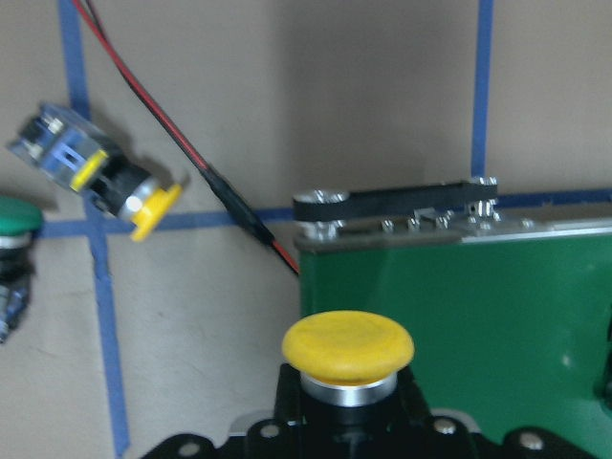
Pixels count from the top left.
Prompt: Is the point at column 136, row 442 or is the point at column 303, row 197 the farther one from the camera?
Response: point at column 136, row 442

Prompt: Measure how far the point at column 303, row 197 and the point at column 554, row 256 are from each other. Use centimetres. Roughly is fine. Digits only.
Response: 14

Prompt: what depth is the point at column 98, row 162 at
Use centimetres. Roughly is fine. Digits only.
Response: 22

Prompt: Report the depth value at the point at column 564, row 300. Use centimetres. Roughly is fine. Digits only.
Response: 24

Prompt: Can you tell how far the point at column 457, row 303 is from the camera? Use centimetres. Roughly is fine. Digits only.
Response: 23

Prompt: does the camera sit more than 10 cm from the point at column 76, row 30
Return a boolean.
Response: true

